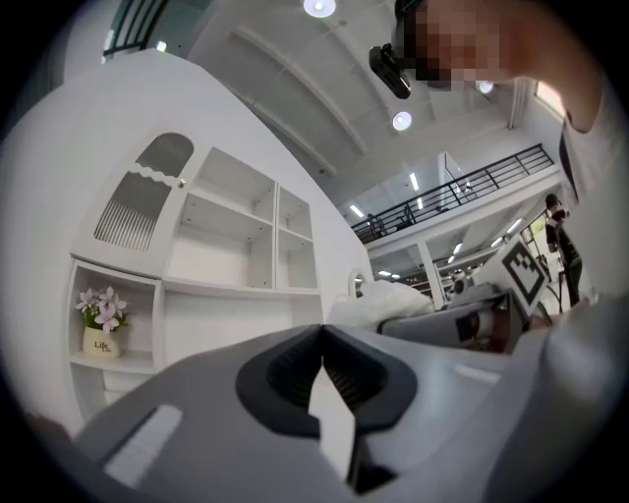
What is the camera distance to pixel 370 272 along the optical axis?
2.328 meters

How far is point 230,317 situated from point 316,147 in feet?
17.167

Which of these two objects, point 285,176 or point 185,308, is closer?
point 185,308

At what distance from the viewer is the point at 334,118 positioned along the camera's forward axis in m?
3.454

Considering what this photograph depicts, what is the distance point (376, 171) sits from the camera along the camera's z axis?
193.52 inches

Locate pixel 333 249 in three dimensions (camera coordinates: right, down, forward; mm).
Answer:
(185, -14, 1653)

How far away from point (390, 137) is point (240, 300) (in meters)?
5.640

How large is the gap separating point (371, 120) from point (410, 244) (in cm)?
377.9

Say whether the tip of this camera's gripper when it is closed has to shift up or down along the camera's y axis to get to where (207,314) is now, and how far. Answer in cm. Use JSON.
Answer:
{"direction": "down", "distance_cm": 23.4}

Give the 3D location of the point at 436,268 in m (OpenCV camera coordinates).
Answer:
(2.975, 0.460, 3.090)

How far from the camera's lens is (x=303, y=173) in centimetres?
173.9

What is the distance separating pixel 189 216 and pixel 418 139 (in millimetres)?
6058

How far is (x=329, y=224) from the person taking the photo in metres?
1.805

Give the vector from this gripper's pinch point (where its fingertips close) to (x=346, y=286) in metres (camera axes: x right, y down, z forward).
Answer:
(0.315, 0.347, 1.484)

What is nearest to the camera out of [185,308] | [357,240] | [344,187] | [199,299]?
[185,308]

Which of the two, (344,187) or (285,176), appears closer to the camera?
(285,176)

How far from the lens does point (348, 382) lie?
0.253ft

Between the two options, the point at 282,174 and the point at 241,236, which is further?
the point at 282,174

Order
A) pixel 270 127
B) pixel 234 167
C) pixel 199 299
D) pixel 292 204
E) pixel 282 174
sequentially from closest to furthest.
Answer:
1. pixel 199 299
2. pixel 234 167
3. pixel 292 204
4. pixel 282 174
5. pixel 270 127

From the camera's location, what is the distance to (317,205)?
1.740 metres

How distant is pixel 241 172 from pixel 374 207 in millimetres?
6285

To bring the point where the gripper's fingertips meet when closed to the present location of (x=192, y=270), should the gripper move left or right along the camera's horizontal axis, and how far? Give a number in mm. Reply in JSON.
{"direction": "left", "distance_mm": 574}

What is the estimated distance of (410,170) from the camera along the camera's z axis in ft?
15.341

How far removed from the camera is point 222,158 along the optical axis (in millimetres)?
614

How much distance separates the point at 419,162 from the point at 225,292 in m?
6.657

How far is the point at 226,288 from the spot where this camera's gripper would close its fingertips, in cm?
46.2

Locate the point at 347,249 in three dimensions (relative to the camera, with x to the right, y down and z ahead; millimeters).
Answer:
(404, -17, 1952)
